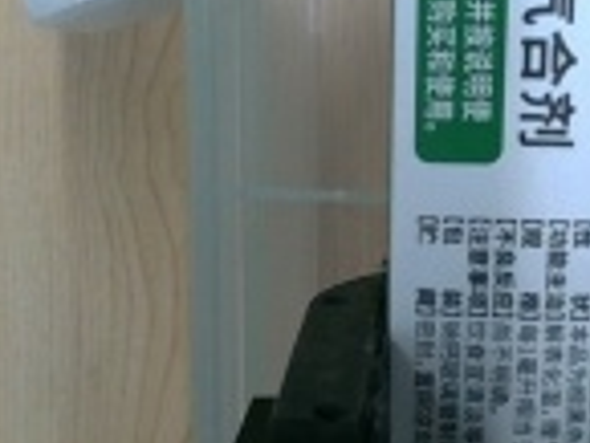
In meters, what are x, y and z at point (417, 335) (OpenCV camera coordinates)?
(0.013, 0.012, 0.090)

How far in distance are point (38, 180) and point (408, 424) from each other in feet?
0.47

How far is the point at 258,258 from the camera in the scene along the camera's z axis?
207 mm

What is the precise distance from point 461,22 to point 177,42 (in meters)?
0.13

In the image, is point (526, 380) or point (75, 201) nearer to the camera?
point (526, 380)

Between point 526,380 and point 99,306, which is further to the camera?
point 99,306

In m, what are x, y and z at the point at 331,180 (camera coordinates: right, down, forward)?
(0.009, -0.009, 0.205)

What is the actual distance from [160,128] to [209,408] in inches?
2.57

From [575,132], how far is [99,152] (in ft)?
0.47

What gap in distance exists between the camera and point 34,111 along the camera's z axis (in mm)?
211

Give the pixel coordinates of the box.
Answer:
(539, 213)

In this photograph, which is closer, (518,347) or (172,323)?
(518,347)

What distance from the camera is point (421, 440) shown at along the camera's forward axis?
90mm

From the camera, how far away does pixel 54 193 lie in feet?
0.69

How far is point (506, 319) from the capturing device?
8.7 centimetres

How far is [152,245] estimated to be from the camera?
209 millimetres

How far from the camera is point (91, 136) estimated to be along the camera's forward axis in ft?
0.69

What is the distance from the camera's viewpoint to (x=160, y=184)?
0.684 ft
